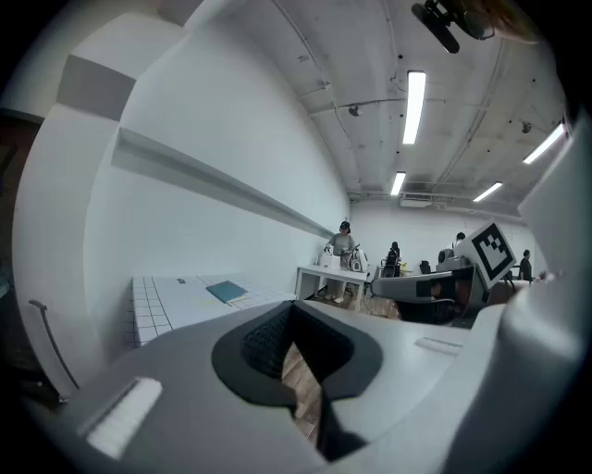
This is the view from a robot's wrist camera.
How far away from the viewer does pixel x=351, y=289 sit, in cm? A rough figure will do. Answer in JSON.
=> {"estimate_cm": 348}
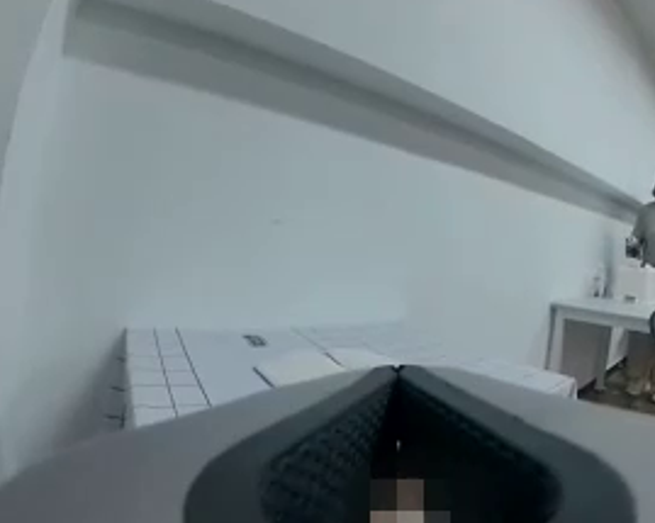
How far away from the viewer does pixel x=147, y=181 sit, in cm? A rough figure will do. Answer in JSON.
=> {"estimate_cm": 72}
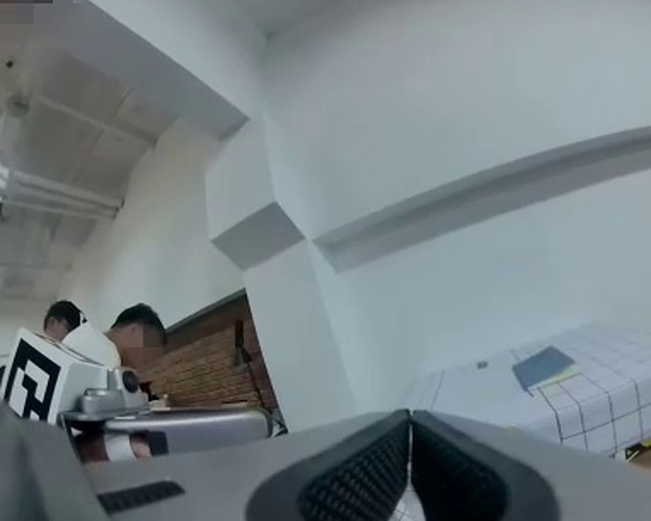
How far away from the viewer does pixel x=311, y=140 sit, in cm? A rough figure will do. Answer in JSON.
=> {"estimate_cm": 113}
